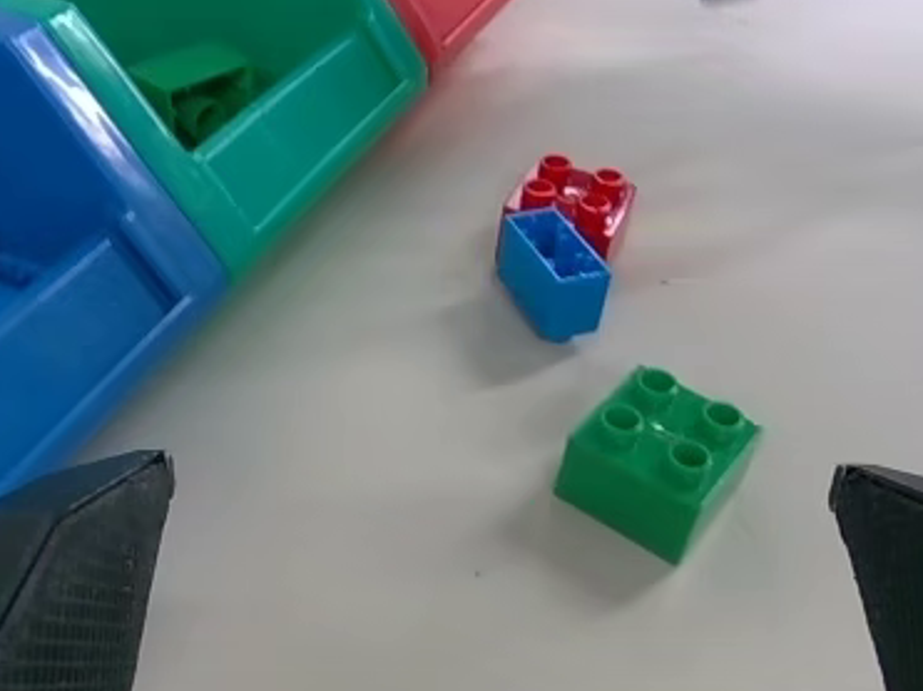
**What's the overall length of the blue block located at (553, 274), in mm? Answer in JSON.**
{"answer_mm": 37}

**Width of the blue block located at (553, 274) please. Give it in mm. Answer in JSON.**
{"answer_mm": 24}

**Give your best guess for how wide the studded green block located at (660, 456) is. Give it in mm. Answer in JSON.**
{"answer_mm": 33}

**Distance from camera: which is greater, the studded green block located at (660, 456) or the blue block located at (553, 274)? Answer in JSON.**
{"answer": "blue block"}

